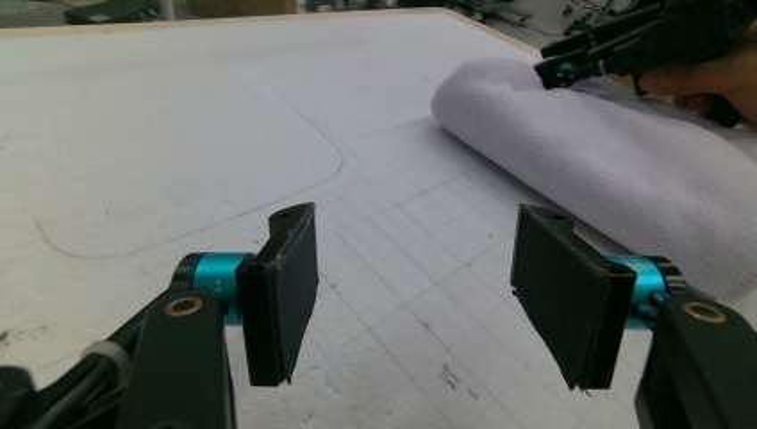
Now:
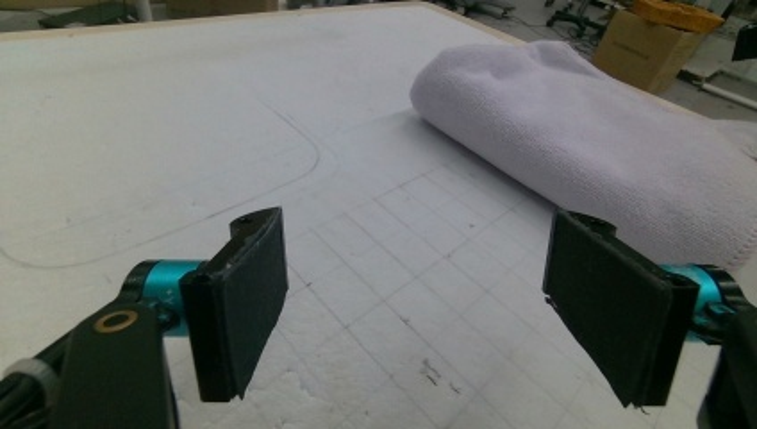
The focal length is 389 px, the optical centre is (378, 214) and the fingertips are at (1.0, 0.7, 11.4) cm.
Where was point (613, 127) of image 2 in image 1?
[633, 142]
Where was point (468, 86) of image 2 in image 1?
[489, 98]
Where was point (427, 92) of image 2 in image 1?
[448, 102]
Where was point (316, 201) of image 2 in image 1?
[341, 204]
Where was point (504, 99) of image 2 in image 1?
[524, 110]
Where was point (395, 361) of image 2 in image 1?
[416, 365]
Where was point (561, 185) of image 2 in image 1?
[581, 195]
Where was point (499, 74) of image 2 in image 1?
[518, 86]
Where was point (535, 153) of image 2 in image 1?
[555, 164]
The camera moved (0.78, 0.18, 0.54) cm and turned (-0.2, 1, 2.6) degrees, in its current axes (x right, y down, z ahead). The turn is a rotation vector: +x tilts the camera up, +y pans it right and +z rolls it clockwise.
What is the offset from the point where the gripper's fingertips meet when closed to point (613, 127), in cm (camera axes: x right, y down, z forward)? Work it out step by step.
In image 1: (633, 142)
Lens distortion: small
Corrected for the turn = (633, 142) rotated by (0.2, -1, -2.6) degrees = (620, 130)
Parallax in x = 620 - 613 = 7 px, too small to triangulate
Depth ~ 22.9 cm
Right of the camera = (x - centre x) * depth / focal length = (613 - 378) * 22.9 / 389 = 13.8 cm
Down from the camera = (y - centre y) * depth / focal length = (127 - 214) * 22.9 / 389 = -5.1 cm
From the fingertips = (right, down, depth) - fingertips = (13.8, -5.1, 22.9) - (1.0, 0.7, 11.4) = (12.8, -5.8, 11.5) cm
Is that point where the fingertips would close? no
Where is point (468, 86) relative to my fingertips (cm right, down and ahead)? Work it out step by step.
In image 1: (489, 98)
Lens distortion: small
Corrected for the turn = (489, 98) rotated by (0.2, -1, -2.6) degrees = (476, 92)
Parallax in x = 476 - 468 = 8 px, too small to triangulate
Depth ~ 23.0 cm
Right of the camera = (x - centre x) * depth / focal length = (468 - 378) * 23.0 / 389 = 5.3 cm
Down from the camera = (y - centre y) * depth / focal length = (86 - 214) * 23.0 / 389 = -7.6 cm
From the fingertips = (right, down, depth) - fingertips = (5.3, -7.6, 23.0) - (1.0, 0.7, 11.4) = (4.3, -8.3, 11.6) cm
Is that point where the fingertips would close? no
